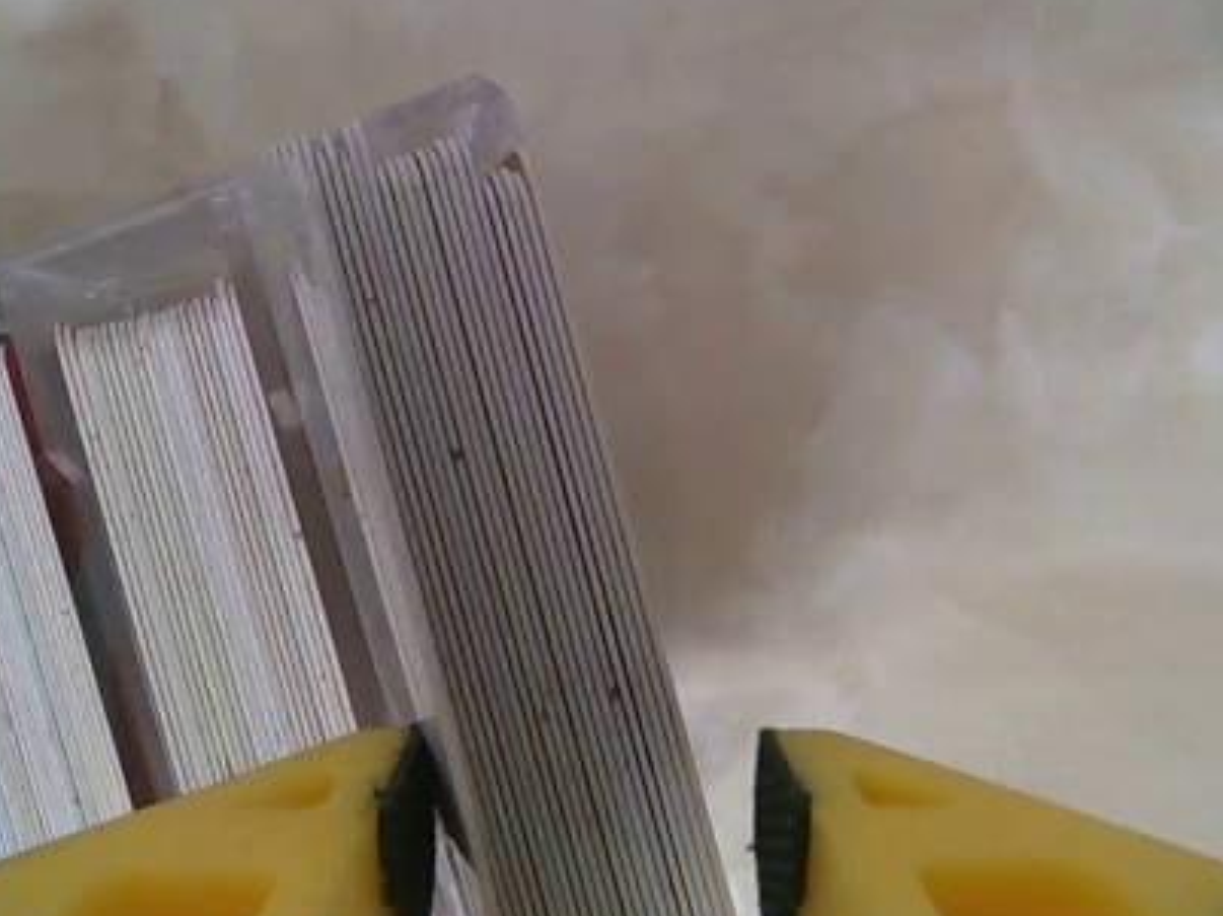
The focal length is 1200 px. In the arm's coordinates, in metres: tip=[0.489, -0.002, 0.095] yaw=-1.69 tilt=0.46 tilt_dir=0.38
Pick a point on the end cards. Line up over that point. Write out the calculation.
End cards: pixel (500, 506)
Where the gripper would land: (617, 759)
Offset right in the picture ≈ -0.009 m
Offset up in the picture ≈ 0.022 m
Picture right, in the arm's axes = (cos(yaw), sin(yaw)) = (cos(-1.69), sin(-1.69)) = (-0.119, -0.993)
Picture up, in the arm's axes = (-sin(yaw), cos(yaw)) = (0.993, -0.119)
Move = offset right · picture right + offset up · picture up = -0.009 · (-0.119, -0.993) + 0.022 · (0.993, -0.119) = (0.023, 0.006) m
Goal = tip + move = (0.489, -0.002) + (0.023, 0.006) = (0.512, 0.004) m
Distance to move = √(0.023² + 0.006²) = 0.024 m
Lined up already (within 0.02 m)? 0.024 ≥ 0.02, so no
